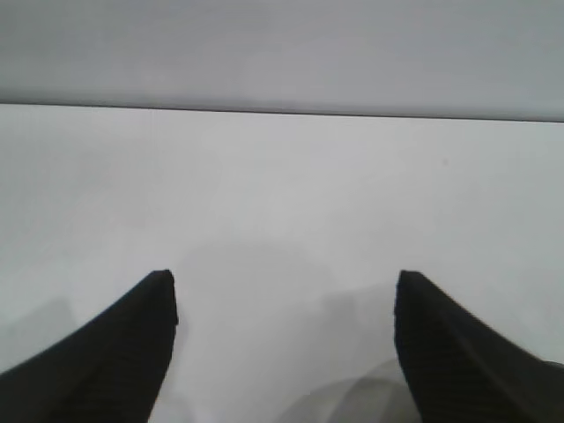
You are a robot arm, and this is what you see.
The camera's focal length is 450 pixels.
Are the camera and the surface at (233,229) separated by more than 150 mm? -> Yes
Depth to the surface at (403,31), please. Report lengths in millimeters. Number only. -> 332
Which one's further back, the surface at (297,112) or the surface at (124,265)? -> surface at (297,112)
